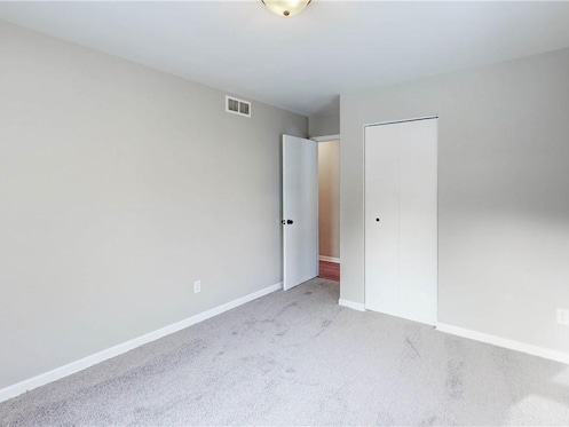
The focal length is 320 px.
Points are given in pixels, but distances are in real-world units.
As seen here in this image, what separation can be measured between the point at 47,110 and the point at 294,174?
8.84ft

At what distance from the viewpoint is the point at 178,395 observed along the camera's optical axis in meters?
2.10

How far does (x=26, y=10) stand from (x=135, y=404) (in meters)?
2.49

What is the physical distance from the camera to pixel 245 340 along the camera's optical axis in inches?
111

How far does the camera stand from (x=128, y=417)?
1.91 m

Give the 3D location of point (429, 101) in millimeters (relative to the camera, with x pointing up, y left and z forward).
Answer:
(1057, -1373, 2989)

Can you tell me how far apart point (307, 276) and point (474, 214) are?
7.95 feet

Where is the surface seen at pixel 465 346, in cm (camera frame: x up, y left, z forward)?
(-112, -153, 267)

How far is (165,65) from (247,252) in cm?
211

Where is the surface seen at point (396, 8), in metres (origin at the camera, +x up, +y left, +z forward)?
(1.23, -0.67, 1.90)

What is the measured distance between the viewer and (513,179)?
259 centimetres

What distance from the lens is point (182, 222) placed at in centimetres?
313

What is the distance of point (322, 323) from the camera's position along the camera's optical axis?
3165 mm

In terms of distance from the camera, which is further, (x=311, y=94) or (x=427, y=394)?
(x=311, y=94)

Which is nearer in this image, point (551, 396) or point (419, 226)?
point (551, 396)

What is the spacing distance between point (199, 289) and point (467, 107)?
306 cm

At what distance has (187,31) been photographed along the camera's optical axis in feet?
7.25

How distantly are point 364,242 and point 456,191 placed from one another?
1.07m

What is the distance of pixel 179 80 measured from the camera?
3.05m

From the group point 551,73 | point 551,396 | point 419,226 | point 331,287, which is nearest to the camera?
point 551,396

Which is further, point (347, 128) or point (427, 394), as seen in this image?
point (347, 128)

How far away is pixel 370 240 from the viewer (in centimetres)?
348

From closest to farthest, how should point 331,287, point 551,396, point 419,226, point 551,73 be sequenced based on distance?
point 551,396 < point 551,73 < point 419,226 < point 331,287
